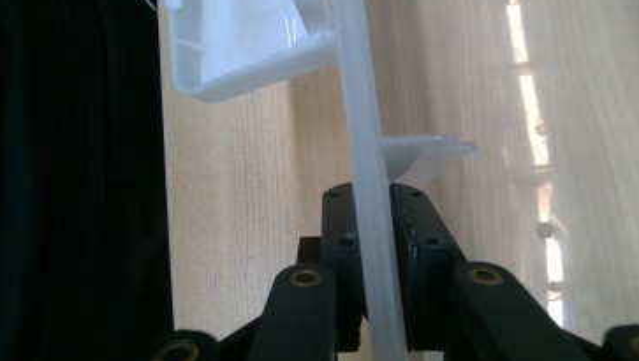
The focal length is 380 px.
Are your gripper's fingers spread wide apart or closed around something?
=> Closed around something
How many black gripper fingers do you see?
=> Two
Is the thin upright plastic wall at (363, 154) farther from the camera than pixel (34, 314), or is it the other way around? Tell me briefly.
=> Pixel (34, 314) is the more distant one.
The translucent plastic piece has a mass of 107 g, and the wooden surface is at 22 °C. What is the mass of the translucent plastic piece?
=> 107 g
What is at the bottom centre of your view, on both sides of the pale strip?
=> Black gripper fingers
